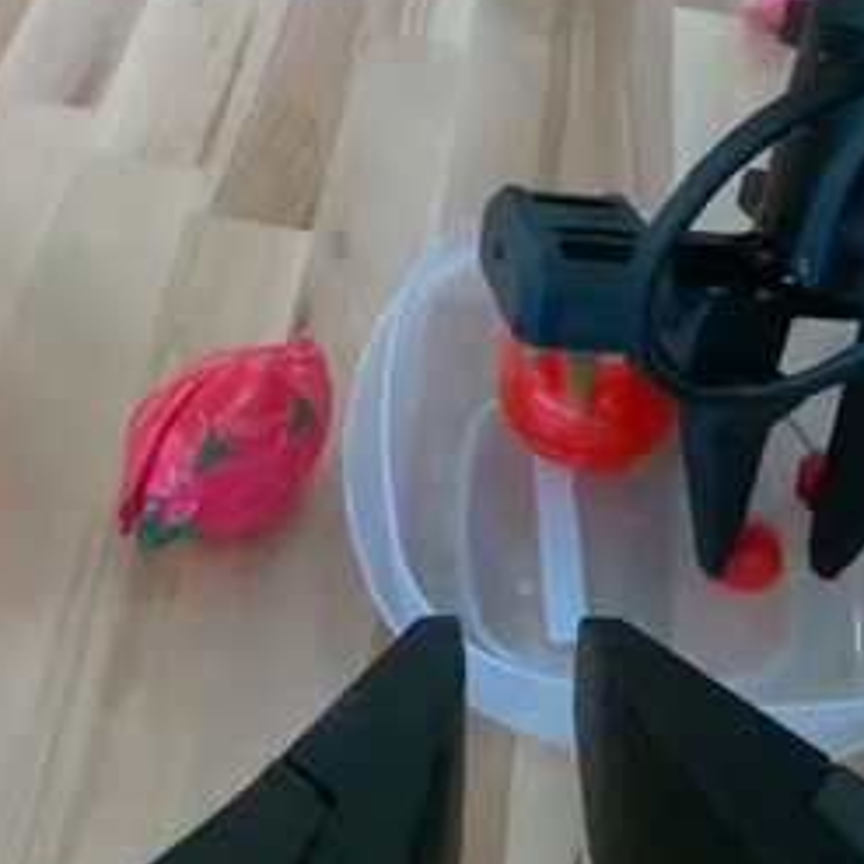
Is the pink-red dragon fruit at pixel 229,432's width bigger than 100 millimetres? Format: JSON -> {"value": false}
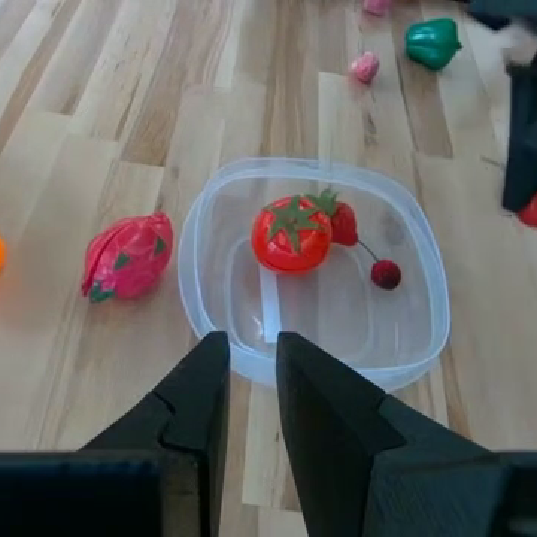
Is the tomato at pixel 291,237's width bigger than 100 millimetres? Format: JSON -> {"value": false}
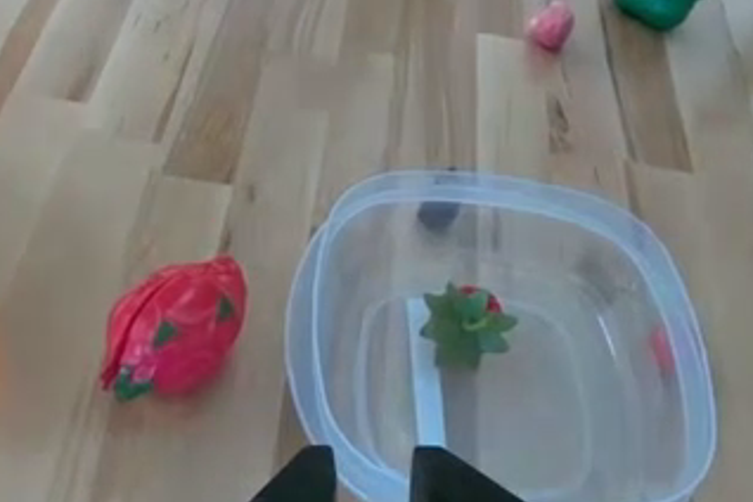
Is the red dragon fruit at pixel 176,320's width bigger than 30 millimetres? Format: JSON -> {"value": true}
